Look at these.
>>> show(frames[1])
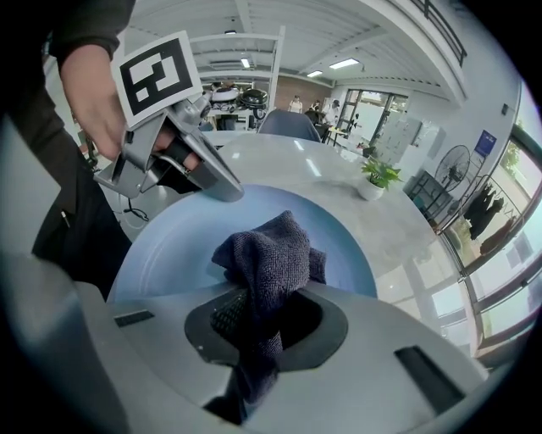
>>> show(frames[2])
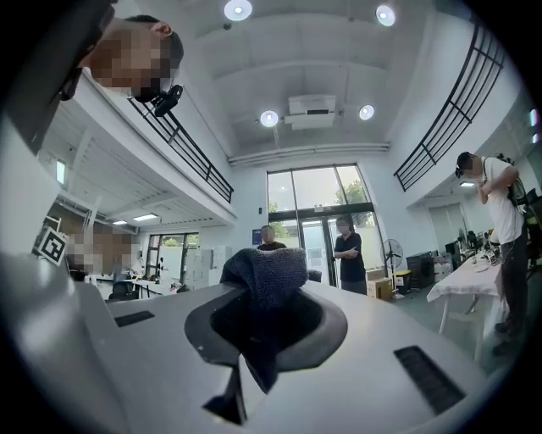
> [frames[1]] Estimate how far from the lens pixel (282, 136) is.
Somewhere near 506 millimetres.
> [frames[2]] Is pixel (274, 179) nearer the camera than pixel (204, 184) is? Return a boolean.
false
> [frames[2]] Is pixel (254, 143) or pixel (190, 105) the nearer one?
Pixel (190, 105) sits closer.
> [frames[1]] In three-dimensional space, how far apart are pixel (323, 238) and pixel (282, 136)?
Around 505 millimetres, point to point.
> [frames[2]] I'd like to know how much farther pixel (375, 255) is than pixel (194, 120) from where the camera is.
534 millimetres.
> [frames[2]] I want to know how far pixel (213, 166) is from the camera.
3254 millimetres.
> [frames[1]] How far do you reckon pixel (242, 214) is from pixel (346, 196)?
I get 220 millimetres.
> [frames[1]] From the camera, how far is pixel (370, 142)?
It's roughly 3323 millimetres from the lens.
